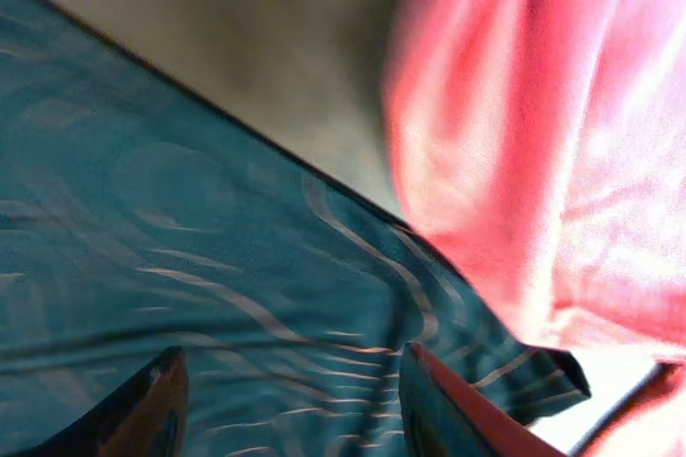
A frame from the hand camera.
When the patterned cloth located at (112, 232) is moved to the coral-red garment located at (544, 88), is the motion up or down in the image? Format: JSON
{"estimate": "up"}

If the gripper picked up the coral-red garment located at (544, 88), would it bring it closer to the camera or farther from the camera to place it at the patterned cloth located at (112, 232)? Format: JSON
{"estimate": "farther"}

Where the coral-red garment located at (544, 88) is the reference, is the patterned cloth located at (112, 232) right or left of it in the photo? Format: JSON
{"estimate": "left"}

